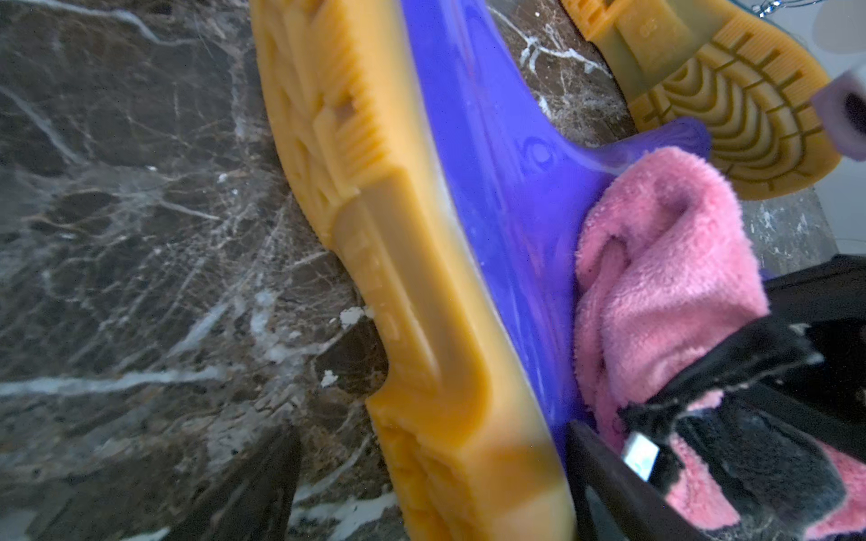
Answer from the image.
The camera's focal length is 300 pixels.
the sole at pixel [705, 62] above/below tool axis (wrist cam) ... 4.5 inches up.
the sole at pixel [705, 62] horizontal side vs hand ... Right.
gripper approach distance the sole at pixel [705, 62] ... 7.0 inches.
